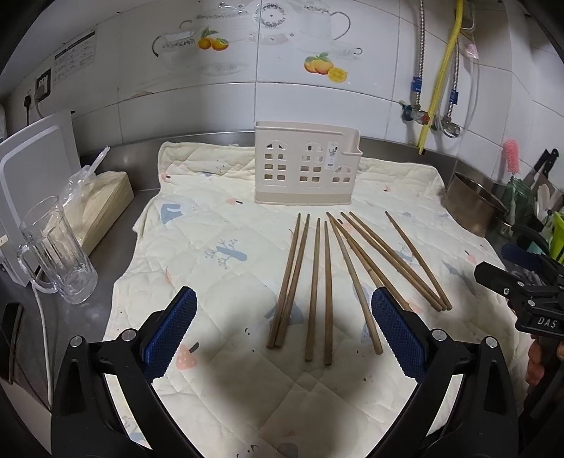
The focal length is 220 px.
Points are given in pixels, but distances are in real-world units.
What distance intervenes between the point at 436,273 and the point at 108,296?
48.1cm

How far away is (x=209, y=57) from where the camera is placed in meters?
0.33

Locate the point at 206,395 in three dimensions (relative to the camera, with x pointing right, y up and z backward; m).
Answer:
(-0.069, -0.148, -0.140)

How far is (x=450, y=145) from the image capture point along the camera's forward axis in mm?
516

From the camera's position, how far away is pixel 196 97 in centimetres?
37.6

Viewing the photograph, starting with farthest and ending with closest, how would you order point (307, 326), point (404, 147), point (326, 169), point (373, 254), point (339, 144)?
point (404, 147)
point (326, 169)
point (339, 144)
point (373, 254)
point (307, 326)

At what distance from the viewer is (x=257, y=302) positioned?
23.4cm

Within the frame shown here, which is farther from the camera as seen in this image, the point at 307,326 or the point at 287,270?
the point at 287,270

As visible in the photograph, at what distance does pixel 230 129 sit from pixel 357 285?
401mm

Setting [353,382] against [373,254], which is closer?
[353,382]

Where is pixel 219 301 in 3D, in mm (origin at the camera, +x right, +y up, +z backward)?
(-74, -83, -228)

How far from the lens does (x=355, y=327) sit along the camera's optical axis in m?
0.21

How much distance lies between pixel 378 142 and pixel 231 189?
0.37m

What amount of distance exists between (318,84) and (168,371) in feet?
1.79

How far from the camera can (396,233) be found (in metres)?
0.35

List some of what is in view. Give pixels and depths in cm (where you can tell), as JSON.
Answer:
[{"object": "white appliance", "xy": [28, 169]}, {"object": "glass mug", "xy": [58, 249]}, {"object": "beige house-shaped utensil holder", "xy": [307, 169], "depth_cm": 36.8}, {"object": "cream quilted cloth", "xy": [211, 225], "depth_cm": 33.6}]

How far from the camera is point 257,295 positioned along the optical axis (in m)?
0.24

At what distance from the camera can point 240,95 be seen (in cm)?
39.2
